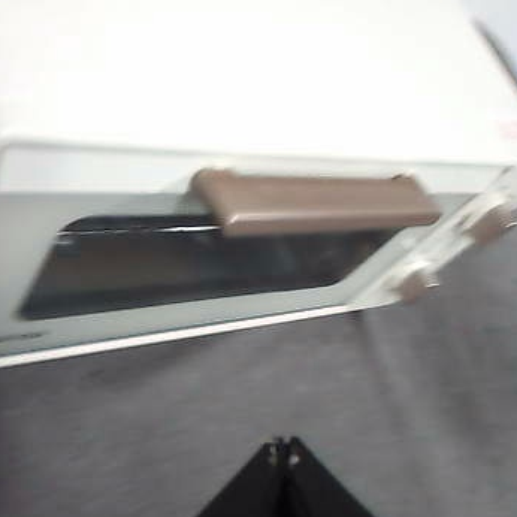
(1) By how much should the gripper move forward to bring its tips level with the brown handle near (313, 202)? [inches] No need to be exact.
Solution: About 7 in along the axis.
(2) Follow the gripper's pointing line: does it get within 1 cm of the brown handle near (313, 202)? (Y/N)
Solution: N
